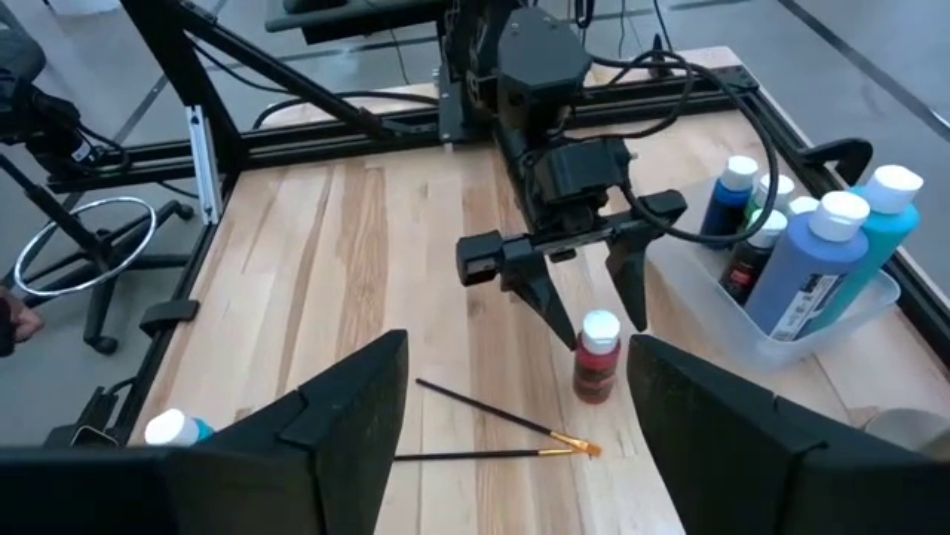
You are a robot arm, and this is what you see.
<question>Getting the red bottle seen at <598, 339> to the white-capped blue bottle seen at <888, 192> means moving it which way on screen, right or left?</question>
<answer>right</answer>
<question>is the cap seen at <842, 213> left or right of the red bottle seen at <598, 339> in this picture?</question>
<answer>right</answer>
<question>Would the fingertips overshoot the level of the cap seen at <842, 213> were the gripper moved 39 cm forward along its axis? (yes/no)</question>
<answer>yes</answer>
<question>Starting at the cap seen at <842, 213> in the picture, would you move down or up to reach the red bottle seen at <598, 339>?</question>
<answer>down</answer>
<question>gripper goes 9.4 cm forward, fingertips past the white-capped blue bottle seen at <888, 192>? (yes/no)</question>
<answer>no</answer>
<question>Would the fingertips stop short of the red bottle seen at <598, 339> with the gripper advancing 40 cm? (yes/no)</question>
<answer>no</answer>
